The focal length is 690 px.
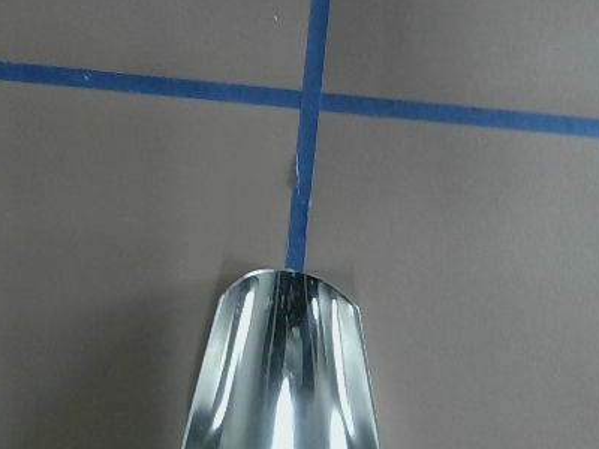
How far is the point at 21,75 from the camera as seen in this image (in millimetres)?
353

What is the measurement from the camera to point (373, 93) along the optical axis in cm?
36.8

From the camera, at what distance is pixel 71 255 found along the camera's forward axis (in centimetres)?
35.9

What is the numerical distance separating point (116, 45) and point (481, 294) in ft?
0.77

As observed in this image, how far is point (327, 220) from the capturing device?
36.9 cm

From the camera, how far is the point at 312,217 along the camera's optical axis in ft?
1.21

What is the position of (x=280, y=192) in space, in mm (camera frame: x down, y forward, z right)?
(-17, 367, -10)

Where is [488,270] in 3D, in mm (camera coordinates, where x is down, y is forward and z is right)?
(24, 378, 100)

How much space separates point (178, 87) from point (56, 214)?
93 mm

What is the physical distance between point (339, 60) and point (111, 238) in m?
0.15

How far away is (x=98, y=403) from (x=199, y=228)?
0.349ft

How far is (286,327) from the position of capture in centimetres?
35.5

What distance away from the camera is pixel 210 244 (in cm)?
36.5

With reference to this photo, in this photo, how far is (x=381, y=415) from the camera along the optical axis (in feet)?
1.24

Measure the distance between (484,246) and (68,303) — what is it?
222 mm

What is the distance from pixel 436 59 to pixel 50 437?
28.6cm

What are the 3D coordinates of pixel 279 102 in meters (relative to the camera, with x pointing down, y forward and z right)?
(-0.065, 0.364, -0.011)

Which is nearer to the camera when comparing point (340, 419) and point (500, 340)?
point (340, 419)

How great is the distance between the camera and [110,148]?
1.176 feet
